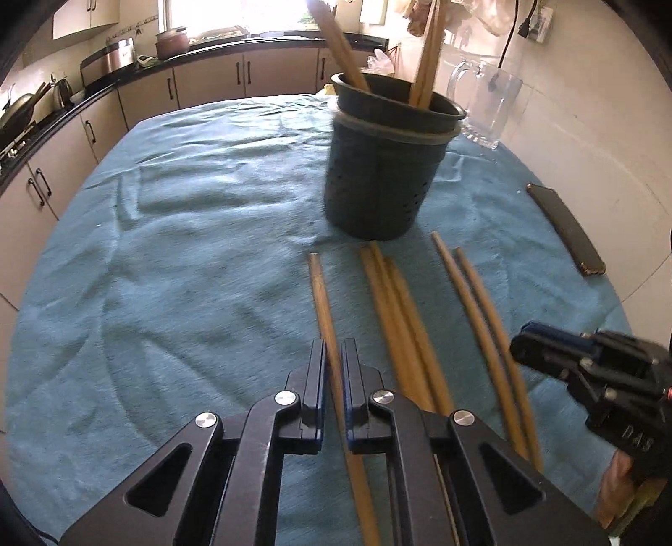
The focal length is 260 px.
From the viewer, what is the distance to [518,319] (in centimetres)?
15.8

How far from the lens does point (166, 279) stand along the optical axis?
0.478 feet

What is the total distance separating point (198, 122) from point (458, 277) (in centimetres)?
38.8

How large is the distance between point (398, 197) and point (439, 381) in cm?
11.1

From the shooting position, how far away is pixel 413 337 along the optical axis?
141 mm

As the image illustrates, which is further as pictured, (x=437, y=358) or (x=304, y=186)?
(x=304, y=186)

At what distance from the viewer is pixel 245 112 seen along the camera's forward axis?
1.022 ft

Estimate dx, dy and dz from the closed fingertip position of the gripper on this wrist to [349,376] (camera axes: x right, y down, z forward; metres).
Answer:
(0.006, 0.001, -0.040)

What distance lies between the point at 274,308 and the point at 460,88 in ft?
1.631

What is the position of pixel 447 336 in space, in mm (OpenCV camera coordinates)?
(70, 35, 146)

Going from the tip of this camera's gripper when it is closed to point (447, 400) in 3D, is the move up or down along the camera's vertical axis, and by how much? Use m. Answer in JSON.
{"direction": "down", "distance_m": 0.030}

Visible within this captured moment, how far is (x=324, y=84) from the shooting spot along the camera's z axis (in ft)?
3.443

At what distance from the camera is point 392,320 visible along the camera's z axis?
145 mm

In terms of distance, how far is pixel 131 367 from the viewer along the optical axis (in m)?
0.109

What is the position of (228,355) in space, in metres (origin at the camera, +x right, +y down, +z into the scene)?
(-0.056, 0.040, 0.125)

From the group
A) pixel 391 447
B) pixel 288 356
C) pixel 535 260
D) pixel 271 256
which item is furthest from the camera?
pixel 535 260

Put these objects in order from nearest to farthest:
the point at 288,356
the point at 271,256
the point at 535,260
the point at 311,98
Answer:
the point at 288,356 → the point at 271,256 → the point at 535,260 → the point at 311,98

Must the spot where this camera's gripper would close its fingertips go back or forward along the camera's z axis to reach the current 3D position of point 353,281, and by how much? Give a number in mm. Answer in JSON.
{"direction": "forward", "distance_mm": 31}

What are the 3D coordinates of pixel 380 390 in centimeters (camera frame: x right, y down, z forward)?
(1.5, 3.7, 8.1)

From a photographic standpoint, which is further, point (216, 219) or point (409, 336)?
point (216, 219)

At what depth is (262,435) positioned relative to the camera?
61mm

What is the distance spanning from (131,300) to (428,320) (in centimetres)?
19.4

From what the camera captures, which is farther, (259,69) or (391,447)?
(259,69)

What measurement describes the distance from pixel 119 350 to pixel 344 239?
0.170 meters

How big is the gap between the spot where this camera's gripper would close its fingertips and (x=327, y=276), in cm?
4.8

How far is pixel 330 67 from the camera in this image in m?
0.969

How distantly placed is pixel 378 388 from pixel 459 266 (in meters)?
0.133
